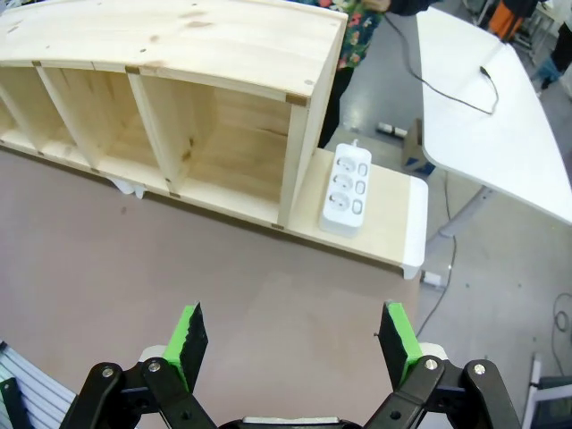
In the actual world, the spot at (391, 135) is how far from the spot at (387, 91)? Tell me briefly.

roughly 0.478 metres

Is it more than 0.91 metres from the camera to the spot at (387, 91)? Answer yes or no.

yes

Depth estimate for the spot at (21, 295), please. Tell me briefly.

Looks like 0.479 metres.

